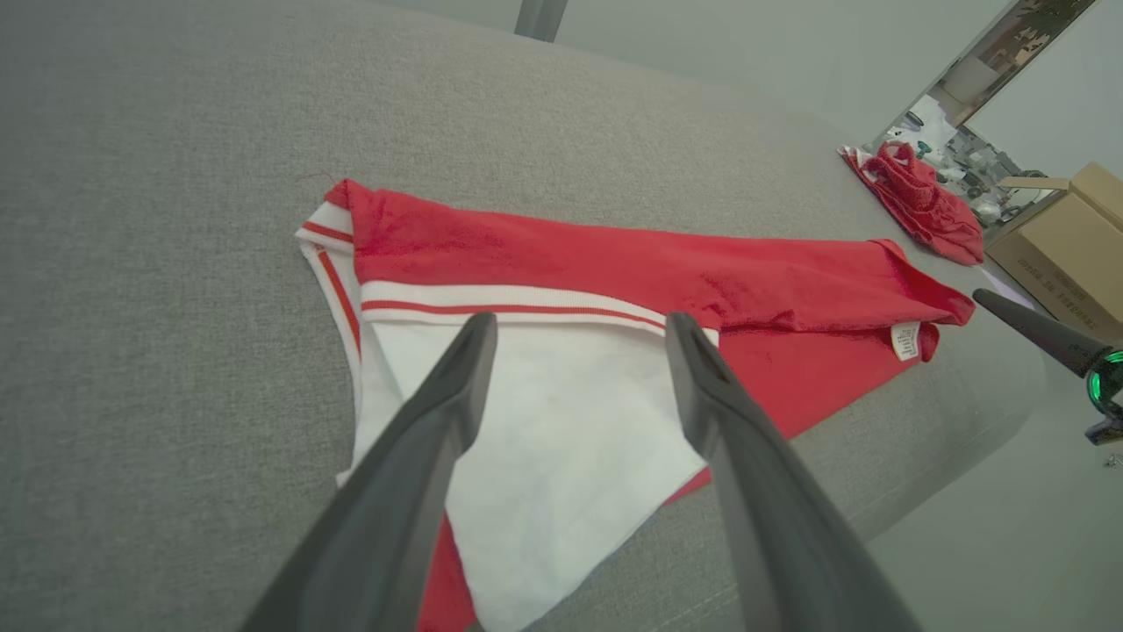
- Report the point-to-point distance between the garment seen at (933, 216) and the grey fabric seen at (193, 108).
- ~25.4 in
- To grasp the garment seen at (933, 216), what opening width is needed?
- ~2.2 in
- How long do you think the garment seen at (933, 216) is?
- ~7.0 in
